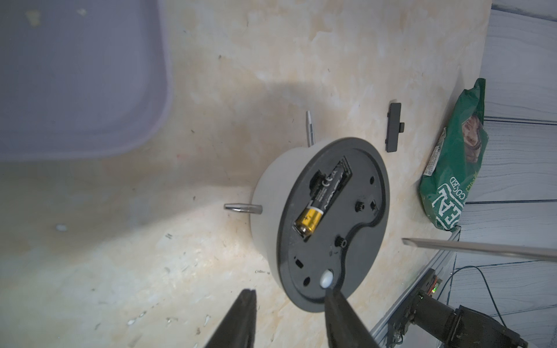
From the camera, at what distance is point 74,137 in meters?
0.09

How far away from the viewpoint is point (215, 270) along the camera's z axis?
142 mm

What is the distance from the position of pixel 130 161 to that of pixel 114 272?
0.06 meters

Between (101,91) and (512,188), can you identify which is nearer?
(101,91)

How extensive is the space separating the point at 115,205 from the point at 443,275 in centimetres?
71.2

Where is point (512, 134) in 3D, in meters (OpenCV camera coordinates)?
(0.522, -0.104, 0.444)

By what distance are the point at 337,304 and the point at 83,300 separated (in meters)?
0.13

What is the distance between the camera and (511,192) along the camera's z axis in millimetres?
470

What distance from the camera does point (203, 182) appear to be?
125 mm

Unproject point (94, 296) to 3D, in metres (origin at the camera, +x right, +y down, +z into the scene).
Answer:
(-0.100, 0.056, 0.102)

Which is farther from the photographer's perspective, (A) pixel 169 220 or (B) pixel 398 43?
(B) pixel 398 43

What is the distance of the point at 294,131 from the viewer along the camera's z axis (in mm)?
159

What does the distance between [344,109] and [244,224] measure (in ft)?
0.45

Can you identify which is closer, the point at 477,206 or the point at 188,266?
the point at 188,266

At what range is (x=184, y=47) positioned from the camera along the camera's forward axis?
0.342 feet

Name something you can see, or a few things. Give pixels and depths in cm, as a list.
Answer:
- loose black battery cover (394, 127): 24.5 cm

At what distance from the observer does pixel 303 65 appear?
6.01 inches

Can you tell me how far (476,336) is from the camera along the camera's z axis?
12.59 inches
